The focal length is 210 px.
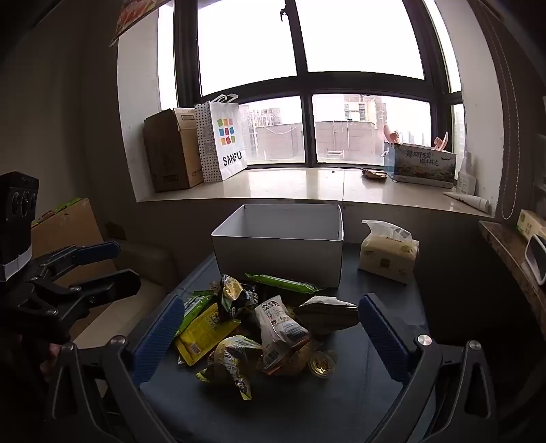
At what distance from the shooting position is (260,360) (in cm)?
24.3

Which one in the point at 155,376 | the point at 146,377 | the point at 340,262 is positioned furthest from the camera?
the point at 340,262

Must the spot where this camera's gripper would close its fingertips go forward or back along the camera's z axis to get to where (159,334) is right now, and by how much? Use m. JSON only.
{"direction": "back", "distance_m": 0.052}

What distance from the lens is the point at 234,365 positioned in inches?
9.38

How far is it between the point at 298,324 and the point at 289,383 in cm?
10.9

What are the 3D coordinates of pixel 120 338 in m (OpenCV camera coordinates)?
(-0.061, 0.042, 0.062)

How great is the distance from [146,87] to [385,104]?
48.73 inches

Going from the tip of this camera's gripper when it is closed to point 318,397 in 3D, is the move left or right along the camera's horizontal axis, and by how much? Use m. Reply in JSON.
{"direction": "right", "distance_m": 0.070}

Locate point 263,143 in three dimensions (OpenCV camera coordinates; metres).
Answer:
(-0.030, -0.538, 1.134)

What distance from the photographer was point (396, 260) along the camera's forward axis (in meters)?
0.401

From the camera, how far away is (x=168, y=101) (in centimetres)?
95.8

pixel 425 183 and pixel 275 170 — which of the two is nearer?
pixel 425 183

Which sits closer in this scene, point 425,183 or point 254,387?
point 254,387

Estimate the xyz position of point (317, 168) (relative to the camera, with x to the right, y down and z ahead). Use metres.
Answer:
(0.254, -0.354, 1.034)

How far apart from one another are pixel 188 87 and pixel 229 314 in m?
1.374

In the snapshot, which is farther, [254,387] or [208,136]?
[208,136]

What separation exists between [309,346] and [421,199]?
1.858ft

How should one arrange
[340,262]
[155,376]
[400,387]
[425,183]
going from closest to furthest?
[400,387] → [155,376] → [340,262] → [425,183]

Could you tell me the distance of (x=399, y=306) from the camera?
35.4 centimetres

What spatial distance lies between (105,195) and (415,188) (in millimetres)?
1557

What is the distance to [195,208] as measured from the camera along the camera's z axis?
29.47 inches

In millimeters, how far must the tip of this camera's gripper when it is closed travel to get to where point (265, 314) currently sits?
183

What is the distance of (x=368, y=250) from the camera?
0.442 metres

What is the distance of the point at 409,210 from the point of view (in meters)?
0.492

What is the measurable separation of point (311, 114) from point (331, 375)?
1.094 metres

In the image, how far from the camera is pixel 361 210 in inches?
21.54

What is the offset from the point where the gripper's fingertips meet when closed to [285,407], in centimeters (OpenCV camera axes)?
(2.2, 20.6, 9.3)
